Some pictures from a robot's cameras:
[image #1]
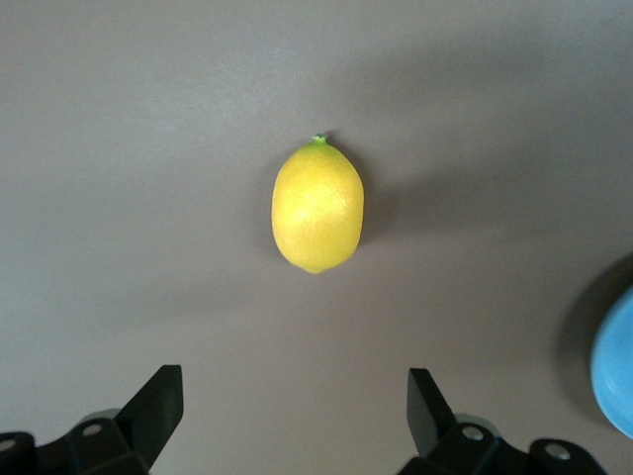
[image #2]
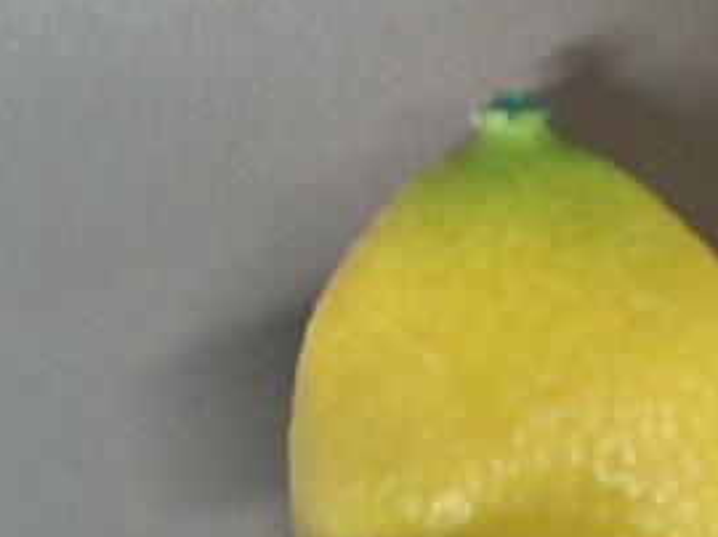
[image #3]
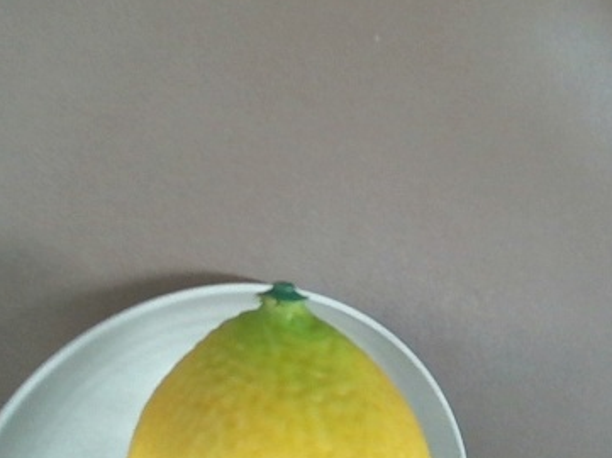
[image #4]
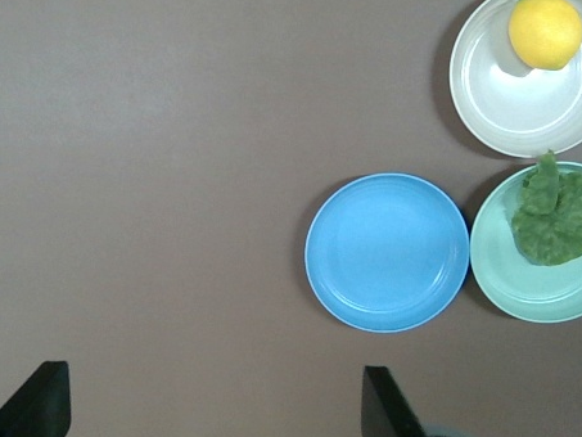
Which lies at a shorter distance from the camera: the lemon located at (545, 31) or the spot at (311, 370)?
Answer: Of the lemon located at (545, 31) and the spot at (311, 370), the camera is closer to the lemon located at (545, 31).
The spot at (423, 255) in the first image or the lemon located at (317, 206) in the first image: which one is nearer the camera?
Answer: Between the spot at (423, 255) in the first image and the lemon located at (317, 206) in the first image, the one more in the foreground is the lemon located at (317, 206) in the first image.
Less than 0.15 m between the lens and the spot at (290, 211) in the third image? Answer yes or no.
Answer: no
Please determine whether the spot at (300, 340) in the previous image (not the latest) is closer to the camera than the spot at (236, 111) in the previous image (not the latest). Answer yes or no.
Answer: yes
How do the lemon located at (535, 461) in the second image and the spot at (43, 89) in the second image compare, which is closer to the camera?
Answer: Between the lemon located at (535, 461) in the second image and the spot at (43, 89) in the second image, the one closer to the camera is the lemon located at (535, 461) in the second image.
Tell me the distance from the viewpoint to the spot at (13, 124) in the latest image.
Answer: Looking through the camera, the spot at (13, 124) in the latest image is about 0.582 m away.
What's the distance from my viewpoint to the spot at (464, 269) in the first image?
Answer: Along the camera's viewing axis, the spot at (464, 269) in the first image is 0.304 m out.
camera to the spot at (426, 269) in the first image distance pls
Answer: Measured from the camera, the spot at (426, 269) in the first image is 0.306 m away.
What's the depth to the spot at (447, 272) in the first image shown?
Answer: Measured from the camera, the spot at (447, 272) in the first image shown is 0.305 m away.
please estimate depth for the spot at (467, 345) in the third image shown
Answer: The spot at (467, 345) in the third image shown has a depth from the camera of 0.294 m.
